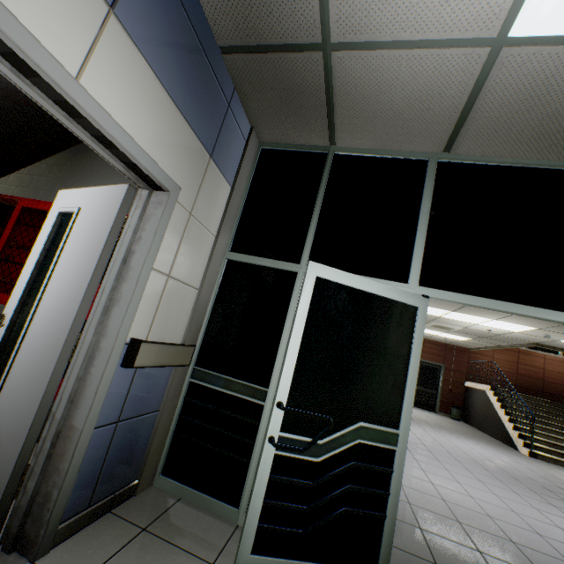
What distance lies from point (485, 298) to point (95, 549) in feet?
9.77

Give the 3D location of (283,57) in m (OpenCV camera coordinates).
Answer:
(0.01, -1.60, 2.02)

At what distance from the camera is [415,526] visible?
8.89ft

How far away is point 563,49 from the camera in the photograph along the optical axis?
1.57 m

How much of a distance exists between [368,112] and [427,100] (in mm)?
426

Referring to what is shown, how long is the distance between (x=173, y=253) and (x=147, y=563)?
6.03 ft

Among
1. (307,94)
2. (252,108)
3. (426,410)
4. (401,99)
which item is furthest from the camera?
(426,410)

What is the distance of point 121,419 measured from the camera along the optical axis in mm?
1852

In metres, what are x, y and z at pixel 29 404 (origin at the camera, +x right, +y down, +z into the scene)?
(-1.44, 0.69, 1.61)

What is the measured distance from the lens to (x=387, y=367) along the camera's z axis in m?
2.09

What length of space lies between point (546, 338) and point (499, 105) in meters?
8.88

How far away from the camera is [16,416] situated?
1629 mm

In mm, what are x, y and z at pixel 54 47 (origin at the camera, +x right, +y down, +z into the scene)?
(-895, -922, 1107)

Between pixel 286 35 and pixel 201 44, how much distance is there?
57 centimetres

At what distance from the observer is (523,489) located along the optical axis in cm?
481

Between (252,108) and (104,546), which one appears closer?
(104,546)

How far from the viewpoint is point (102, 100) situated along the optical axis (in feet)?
4.36

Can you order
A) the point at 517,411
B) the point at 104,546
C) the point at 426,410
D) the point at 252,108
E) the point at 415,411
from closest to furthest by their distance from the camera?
the point at 104,546, the point at 252,108, the point at 517,411, the point at 415,411, the point at 426,410

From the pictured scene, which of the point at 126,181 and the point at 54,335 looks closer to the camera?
the point at 54,335

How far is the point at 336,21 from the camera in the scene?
5.63 feet

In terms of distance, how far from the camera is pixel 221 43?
2.03 m

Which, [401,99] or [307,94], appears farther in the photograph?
[307,94]

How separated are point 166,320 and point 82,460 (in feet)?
3.03
